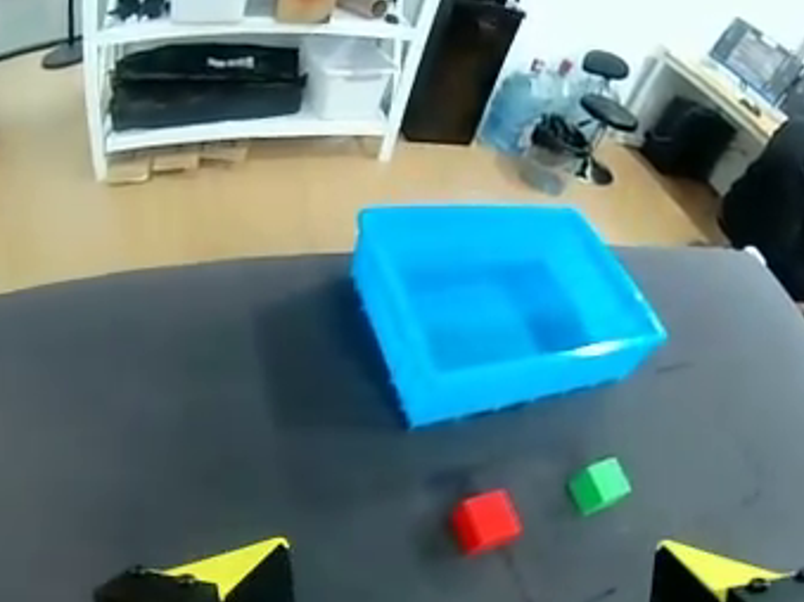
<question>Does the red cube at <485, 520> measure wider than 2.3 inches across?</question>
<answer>nope</answer>
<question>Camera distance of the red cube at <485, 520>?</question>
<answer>0.30 meters</answer>
